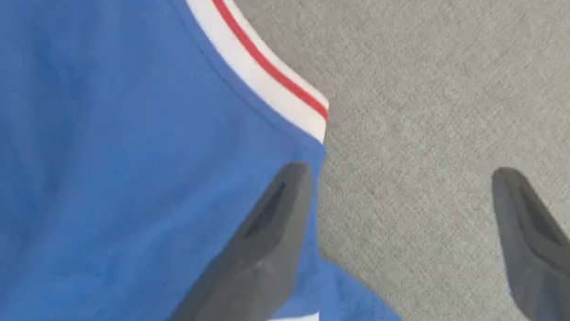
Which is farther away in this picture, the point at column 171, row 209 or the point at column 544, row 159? the point at column 544, row 159
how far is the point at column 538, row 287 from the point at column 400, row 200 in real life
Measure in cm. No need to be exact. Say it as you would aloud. fifteen centimetres
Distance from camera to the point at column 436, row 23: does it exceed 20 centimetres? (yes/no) yes
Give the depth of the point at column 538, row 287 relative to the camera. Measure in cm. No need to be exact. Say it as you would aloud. seven centimetres
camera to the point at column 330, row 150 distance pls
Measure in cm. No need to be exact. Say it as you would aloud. twenty-three centimetres
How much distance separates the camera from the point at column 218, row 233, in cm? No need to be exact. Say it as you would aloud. nineteen centimetres
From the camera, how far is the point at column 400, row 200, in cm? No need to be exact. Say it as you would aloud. twenty-three centimetres
